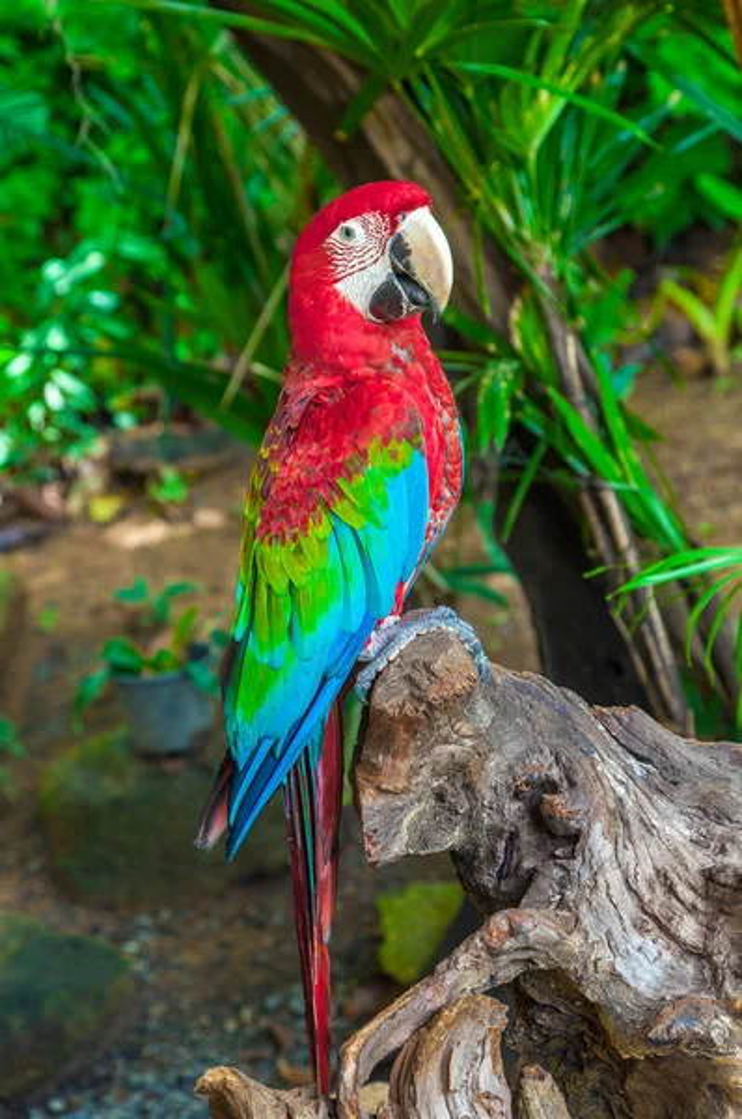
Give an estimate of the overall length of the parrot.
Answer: 0.83 m
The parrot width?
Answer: 0.16 m
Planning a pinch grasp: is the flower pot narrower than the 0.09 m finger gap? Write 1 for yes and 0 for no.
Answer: 0
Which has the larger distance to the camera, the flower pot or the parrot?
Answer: The flower pot
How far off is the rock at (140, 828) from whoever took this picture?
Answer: 2.95 m
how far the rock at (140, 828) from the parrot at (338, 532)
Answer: 1.31 m
